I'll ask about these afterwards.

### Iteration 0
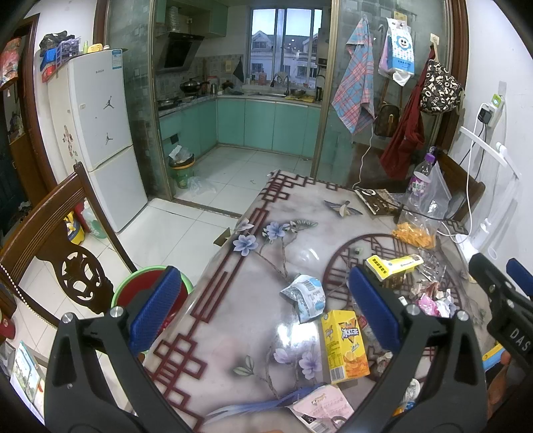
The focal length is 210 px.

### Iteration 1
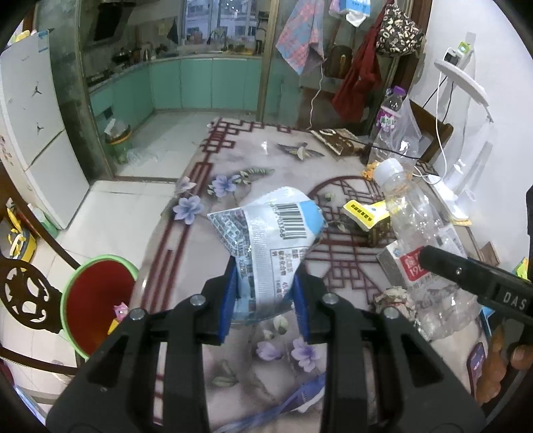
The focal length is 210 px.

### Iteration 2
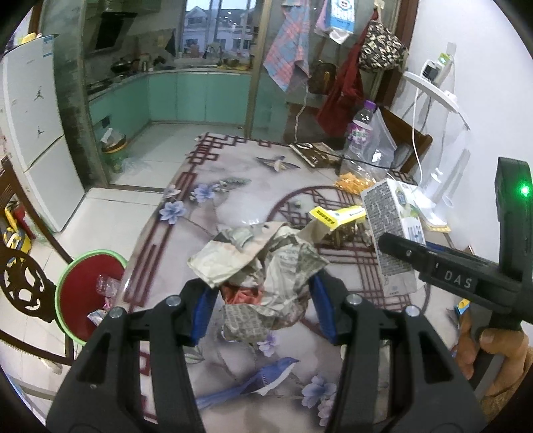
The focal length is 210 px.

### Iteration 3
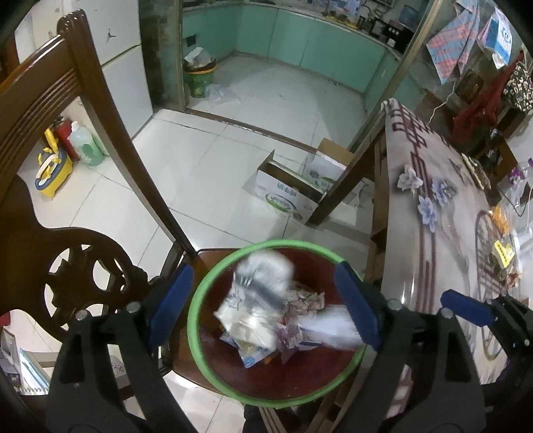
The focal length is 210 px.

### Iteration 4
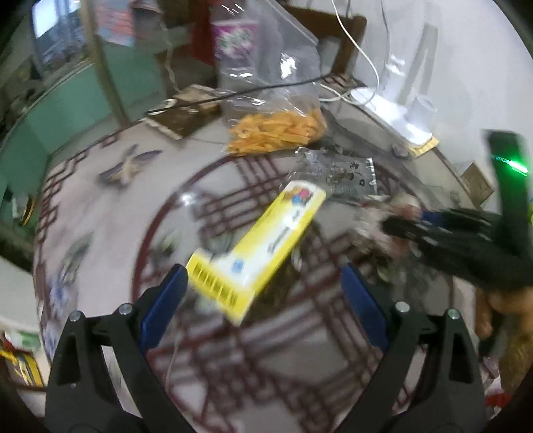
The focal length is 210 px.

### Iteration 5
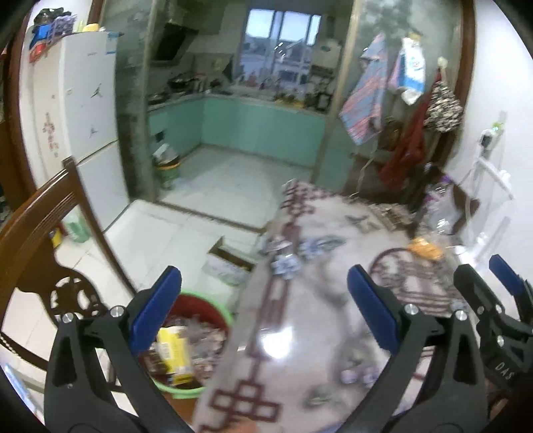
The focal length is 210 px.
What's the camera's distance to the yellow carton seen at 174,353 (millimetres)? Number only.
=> 339
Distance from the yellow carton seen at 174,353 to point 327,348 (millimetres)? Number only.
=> 327
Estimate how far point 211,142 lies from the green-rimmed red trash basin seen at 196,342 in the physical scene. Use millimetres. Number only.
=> 2683
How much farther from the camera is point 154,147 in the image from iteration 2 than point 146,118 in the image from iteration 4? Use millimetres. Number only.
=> 1606
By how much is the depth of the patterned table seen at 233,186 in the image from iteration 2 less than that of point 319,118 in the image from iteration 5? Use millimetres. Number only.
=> 1725
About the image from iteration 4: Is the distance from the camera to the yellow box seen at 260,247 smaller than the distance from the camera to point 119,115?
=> yes
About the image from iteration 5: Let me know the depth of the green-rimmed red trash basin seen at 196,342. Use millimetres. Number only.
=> 411
